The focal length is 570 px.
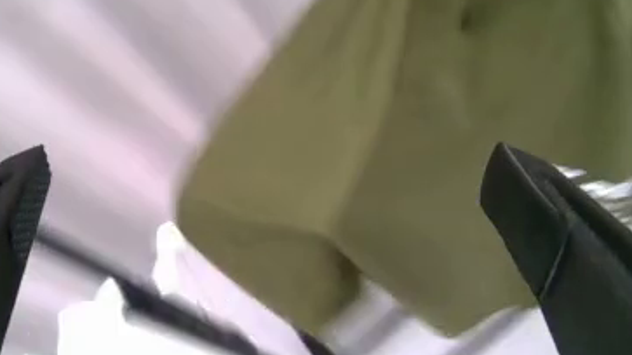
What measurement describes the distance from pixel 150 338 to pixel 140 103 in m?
0.664

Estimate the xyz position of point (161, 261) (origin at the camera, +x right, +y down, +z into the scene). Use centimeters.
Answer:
(-42.9, 23.6, 150.9)

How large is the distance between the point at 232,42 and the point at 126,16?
0.262 m

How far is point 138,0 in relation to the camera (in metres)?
1.037

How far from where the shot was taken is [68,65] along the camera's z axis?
1.025 metres

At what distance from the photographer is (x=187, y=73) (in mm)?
1205

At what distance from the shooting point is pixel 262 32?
4.114 feet

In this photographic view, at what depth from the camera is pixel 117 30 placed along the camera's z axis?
104.3cm

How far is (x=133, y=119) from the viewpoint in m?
1.191

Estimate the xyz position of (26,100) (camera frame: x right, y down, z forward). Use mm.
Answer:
(-558, -151, 1010)

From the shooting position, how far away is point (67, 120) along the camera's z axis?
1.090 meters

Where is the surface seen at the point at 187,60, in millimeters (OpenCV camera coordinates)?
(-279, -255, 1186)

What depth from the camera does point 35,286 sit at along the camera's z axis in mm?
1276

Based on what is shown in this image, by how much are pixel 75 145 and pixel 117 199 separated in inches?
8.04

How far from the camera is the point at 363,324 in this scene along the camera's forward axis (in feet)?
4.150
